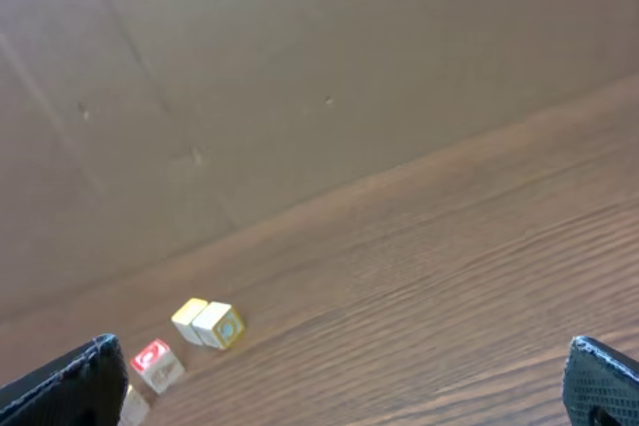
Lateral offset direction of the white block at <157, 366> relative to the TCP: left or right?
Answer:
Left, I think.
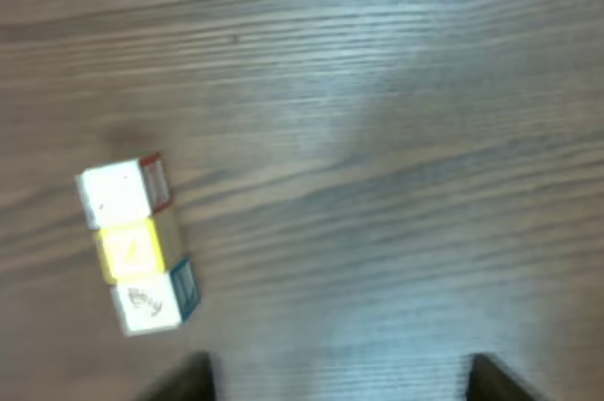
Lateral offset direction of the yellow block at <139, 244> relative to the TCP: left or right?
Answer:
Left, I think.
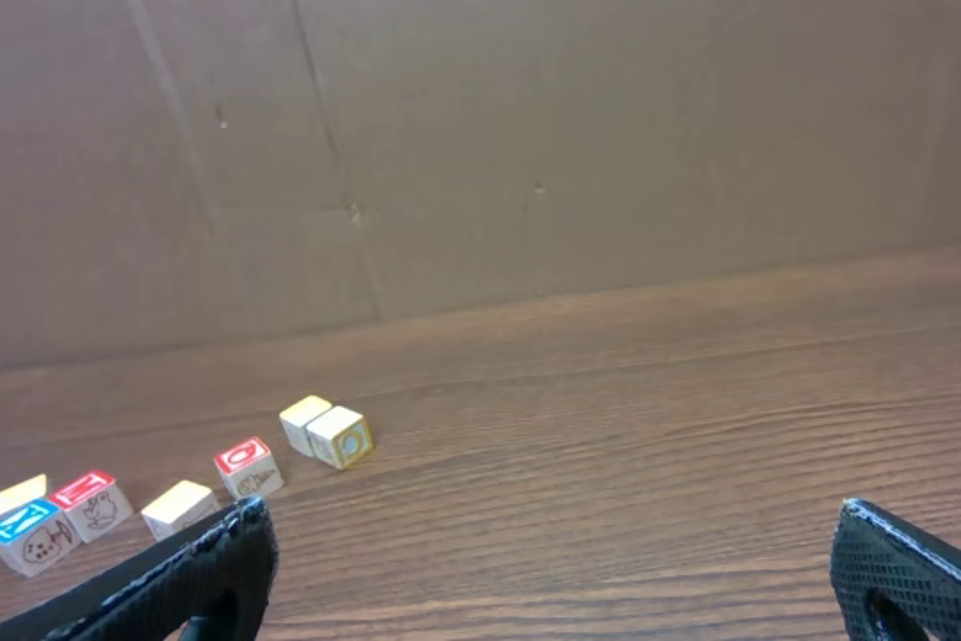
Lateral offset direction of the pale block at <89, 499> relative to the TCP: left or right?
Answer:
Left, I think.
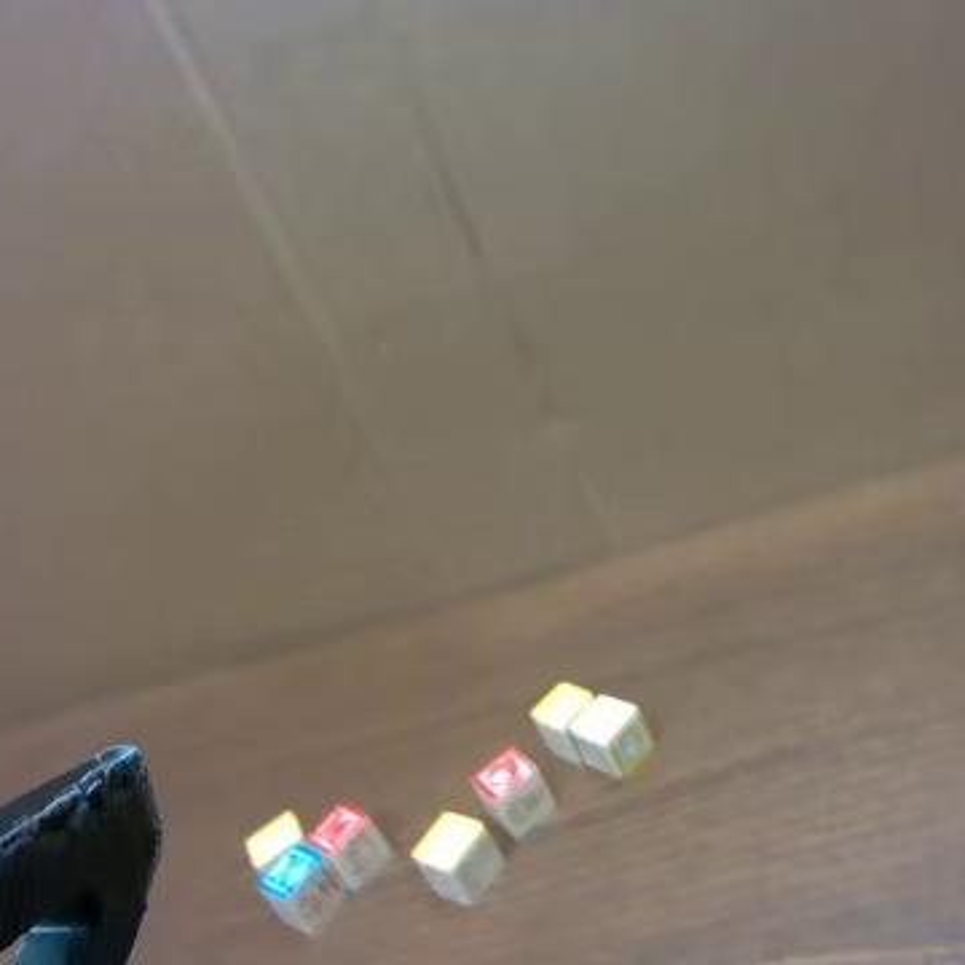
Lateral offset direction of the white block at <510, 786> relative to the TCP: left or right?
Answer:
Left, I think.
